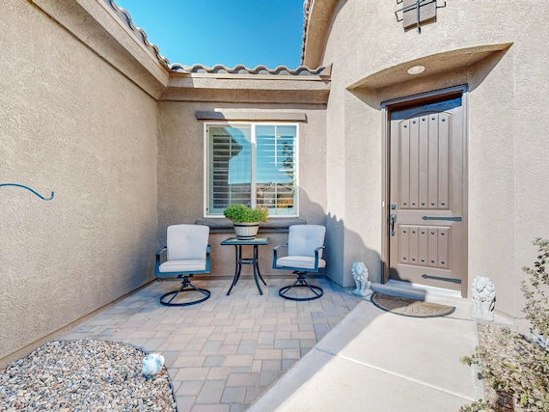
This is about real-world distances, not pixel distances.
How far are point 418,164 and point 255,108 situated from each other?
278 centimetres

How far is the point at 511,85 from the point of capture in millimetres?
2811

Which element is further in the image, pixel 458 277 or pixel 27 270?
pixel 458 277

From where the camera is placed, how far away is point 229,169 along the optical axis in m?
4.73

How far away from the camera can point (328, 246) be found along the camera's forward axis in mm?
4456

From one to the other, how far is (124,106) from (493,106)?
4.64 metres

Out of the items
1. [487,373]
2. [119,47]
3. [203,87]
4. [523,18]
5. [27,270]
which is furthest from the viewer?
[203,87]

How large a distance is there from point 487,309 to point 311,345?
6.51 ft

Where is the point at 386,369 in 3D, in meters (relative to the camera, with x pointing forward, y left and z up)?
(2.04, -0.87, -1.27)

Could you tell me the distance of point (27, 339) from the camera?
7.36 ft

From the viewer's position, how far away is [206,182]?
4.64 meters

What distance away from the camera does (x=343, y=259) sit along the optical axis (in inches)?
152

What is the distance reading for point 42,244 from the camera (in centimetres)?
239

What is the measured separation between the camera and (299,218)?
4643mm

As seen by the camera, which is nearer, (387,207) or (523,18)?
(523,18)

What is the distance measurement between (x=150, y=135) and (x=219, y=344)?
138 inches

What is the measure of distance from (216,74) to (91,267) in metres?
3.48

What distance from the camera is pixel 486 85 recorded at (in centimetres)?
305

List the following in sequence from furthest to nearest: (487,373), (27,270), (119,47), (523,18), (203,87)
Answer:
(203,87) → (119,47) → (523,18) → (27,270) → (487,373)

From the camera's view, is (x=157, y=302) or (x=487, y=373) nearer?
(x=487, y=373)

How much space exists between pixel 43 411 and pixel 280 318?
207 cm

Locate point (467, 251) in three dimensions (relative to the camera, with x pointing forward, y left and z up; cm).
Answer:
(327, -236, -56)

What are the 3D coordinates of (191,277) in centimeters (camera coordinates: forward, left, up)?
(434, 142, -122)
